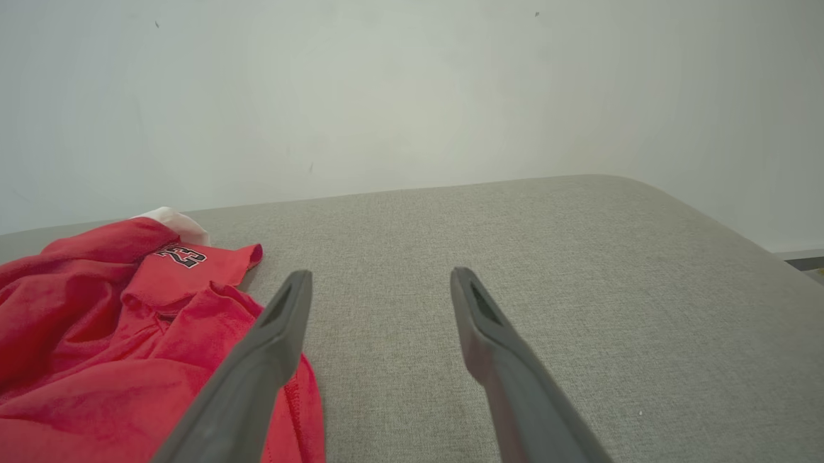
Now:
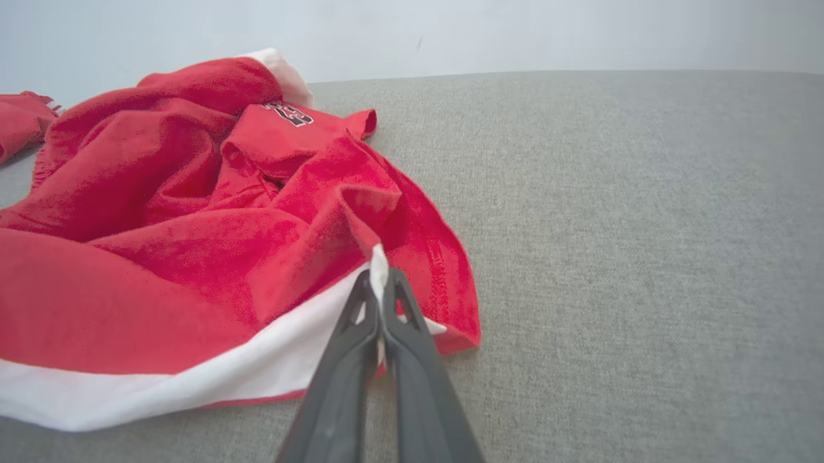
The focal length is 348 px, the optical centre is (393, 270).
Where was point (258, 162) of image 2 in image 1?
[153, 306]
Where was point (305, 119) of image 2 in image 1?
[199, 258]
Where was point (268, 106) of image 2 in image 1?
[165, 252]
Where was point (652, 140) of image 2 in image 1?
[464, 250]
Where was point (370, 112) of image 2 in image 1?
[256, 246]
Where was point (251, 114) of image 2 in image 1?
[148, 264]
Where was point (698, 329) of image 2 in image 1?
[478, 394]
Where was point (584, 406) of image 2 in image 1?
out of view
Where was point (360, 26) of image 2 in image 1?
[258, 156]
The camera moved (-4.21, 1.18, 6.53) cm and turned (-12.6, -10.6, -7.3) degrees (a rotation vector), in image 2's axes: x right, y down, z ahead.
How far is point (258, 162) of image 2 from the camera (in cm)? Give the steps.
In image 1: (153, 306)
Lens distortion: small
With the camera's turn undone = (153, 306) rotated by (12.6, 10.6, 7.3) degrees = (239, 205)
Disparity in y = 205 - 162 = 43 px
Pixels from centre = 205 - 270 = -65 px
Depth = (focal length * move down - pixels from centre * move ahead) / disparity = (348 * 1.18 - (-65) * 6.53) / 43 = (410.64 - (-424.45)) / 43 = 835.09 / 43 = 19.4 cm
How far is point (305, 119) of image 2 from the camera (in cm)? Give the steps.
In image 1: (199, 258)
Lens distortion: small
With the camera's turn undone = (199, 258) rotated by (12.6, 10.6, 7.3) degrees = (278, 164)
Disparity in y = 164 - 119 = 45 px
Pixels from centre = 164 - 270 = -106 px
Depth = (focal length * move down - pixels from centre * move ahead) / disparity = (348 * 1.18 - (-106) * 6.53) / 45 = (410.64 - (-692.18)) / 45 = 1102.82 / 45 = 24.5 cm
